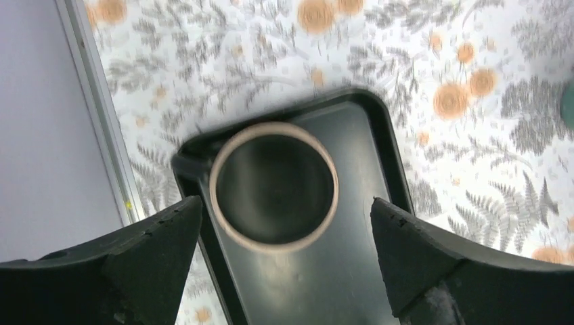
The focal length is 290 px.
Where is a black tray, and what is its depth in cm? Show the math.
Pixel: (315, 286)
Endpoints: (205, 258), (409, 194)
Apparent size = √((409 - 205)² + (258 - 194)²) = 214 px
True size ≈ 24.0 cm
Distance from the camera = focal length × true size / apparent size = 290 × 24.0 / 214 = 32.5 cm
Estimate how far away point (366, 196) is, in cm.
34.4
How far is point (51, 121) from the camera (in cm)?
30.4
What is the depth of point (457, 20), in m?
0.322
